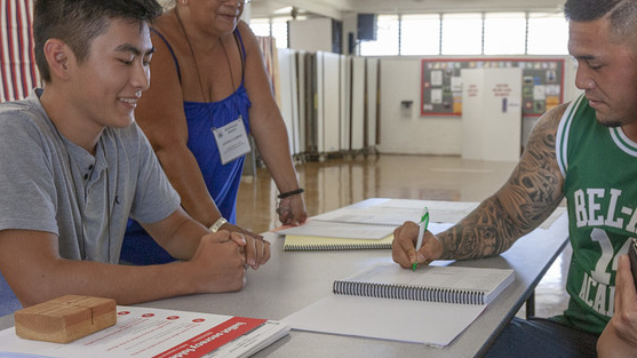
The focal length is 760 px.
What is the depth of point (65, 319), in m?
1.112
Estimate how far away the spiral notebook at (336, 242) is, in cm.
208.6
